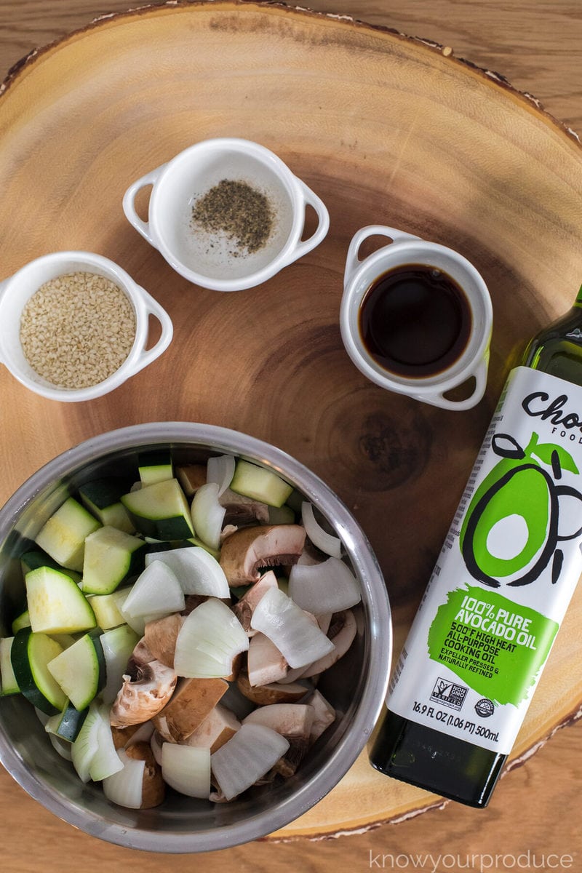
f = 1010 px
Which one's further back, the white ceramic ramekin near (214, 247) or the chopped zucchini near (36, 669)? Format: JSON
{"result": "white ceramic ramekin"}

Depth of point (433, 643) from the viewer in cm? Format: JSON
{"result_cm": 42.7}

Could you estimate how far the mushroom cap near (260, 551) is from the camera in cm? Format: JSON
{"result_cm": 42.5}

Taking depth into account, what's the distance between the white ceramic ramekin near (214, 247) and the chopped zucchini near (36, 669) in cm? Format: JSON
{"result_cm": 20.8}

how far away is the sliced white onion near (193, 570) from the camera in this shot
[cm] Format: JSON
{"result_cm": 42.2}

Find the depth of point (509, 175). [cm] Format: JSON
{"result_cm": 46.3}

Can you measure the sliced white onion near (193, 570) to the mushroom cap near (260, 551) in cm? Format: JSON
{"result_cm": 2.9}

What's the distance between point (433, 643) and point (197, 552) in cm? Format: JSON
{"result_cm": 10.7}

